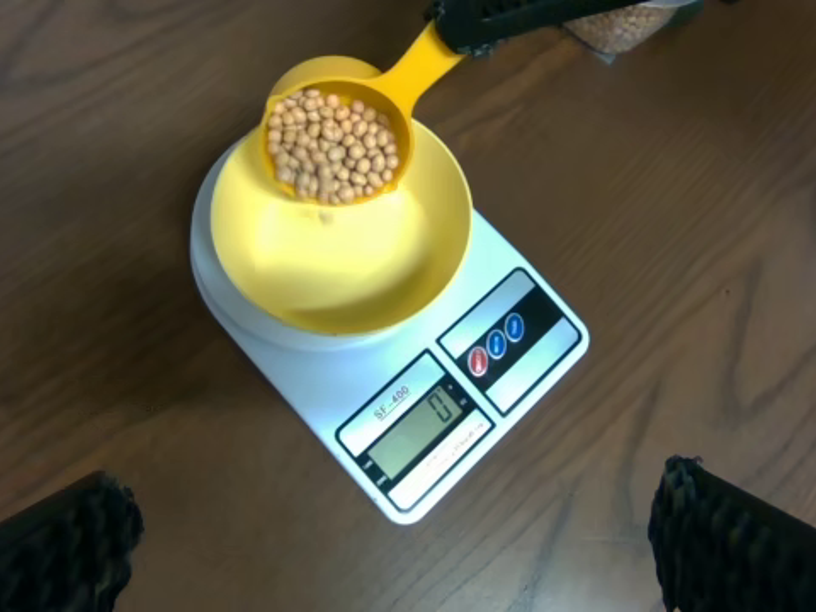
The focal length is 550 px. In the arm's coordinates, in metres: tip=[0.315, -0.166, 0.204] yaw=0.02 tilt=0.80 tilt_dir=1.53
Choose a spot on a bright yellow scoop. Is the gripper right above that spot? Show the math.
Bright yellow scoop: at (334, 145)
Going straight down, the gripper lands at: (365, 504)
Offset right in the image ~ -0.019 m
Offset up in the image ~ 0.139 m
Image right, in the arm's axes = (cos(yaw), sin(yaw)) = (cos(0.02), sin(0.02)) = (1.000, 0.020)
Image up, in the arm's axes = (-sin(yaw), cos(yaw)) = (-0.020, 1.000)
Move = offset right * image right + offset up * image up = -0.019 * (1.000, 0.020) + 0.139 * (-0.020, 1.000) = (-0.022, 0.139) m
Target = tip + move = (0.315, -0.166) + (-0.022, 0.139) = (0.293, -0.027) m
Length of the move = sqrt((-0.022)**2 + 0.139**2) = 0.141 m
Lined up (within 0.02 m)? 0.141 >= 0.02, so no
